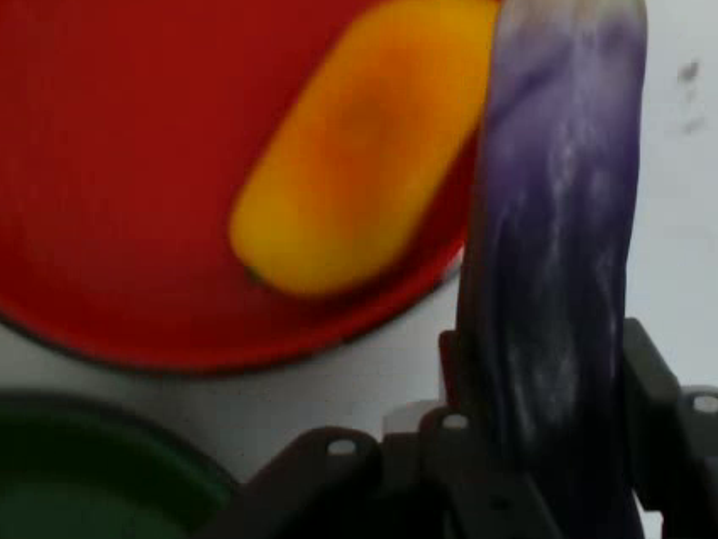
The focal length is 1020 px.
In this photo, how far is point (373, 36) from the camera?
1.054ft

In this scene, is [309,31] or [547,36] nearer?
[547,36]

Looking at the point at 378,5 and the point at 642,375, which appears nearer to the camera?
the point at 642,375

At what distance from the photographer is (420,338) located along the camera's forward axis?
340mm

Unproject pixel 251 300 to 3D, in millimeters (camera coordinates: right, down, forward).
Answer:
(-36, 10, 342)

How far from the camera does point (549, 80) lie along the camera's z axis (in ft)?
0.517

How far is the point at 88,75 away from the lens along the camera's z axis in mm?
363

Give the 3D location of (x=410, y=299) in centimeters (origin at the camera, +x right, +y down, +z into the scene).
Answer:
(1.6, 0.9, 31.5)

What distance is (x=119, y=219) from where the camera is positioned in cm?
35.3

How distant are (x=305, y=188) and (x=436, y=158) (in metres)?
0.041

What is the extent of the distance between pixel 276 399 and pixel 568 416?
0.189 metres

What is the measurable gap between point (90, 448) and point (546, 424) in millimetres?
200

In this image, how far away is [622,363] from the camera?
0.167m

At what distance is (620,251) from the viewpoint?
164mm

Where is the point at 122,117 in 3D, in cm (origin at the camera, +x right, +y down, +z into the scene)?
(-8.2, -5.3, 36.0)

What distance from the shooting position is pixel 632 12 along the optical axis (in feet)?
0.523

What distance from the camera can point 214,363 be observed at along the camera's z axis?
0.324 m

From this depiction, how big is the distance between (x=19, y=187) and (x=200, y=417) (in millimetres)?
101

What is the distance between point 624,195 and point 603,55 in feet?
0.072

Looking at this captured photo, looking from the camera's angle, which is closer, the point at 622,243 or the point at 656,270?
the point at 622,243
